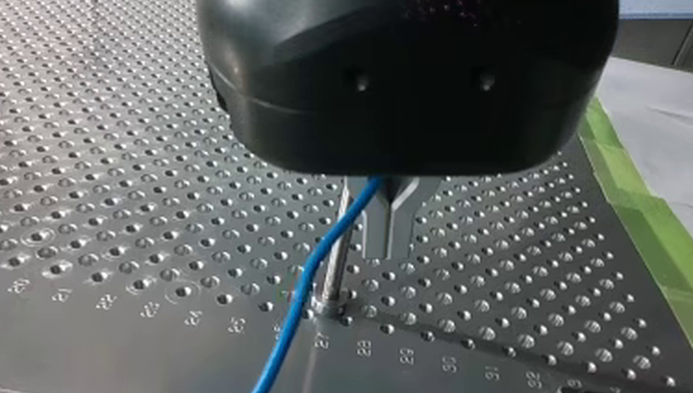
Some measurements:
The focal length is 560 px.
Input: depth from camera for the point at (662, 143)
Use a full sentence.
Output: In camera coordinates, the point at (662, 143) has a depth of 0.550 metres.
Input: Please identify which of the point at (269, 245) and the point at (558, 382) is nearest the camera. Use a full sentence.
Output: Of the two, the point at (269, 245) and the point at (558, 382), the one nearest the camera is the point at (558, 382).
Input: does the camera sit more than 0.2 metres from the point at (375, 280)
Output: yes
Input: which is nearer, the point at (475, 180) or the point at (234, 264)
Use a full sentence.
Output: Between the point at (475, 180) and the point at (234, 264), the lens is nearest to the point at (234, 264).
Input: What's the depth of the point at (265, 191) in this frame? Use a full sentence.
Output: Judging by eye, the point at (265, 191) is 0.357 metres from the camera.
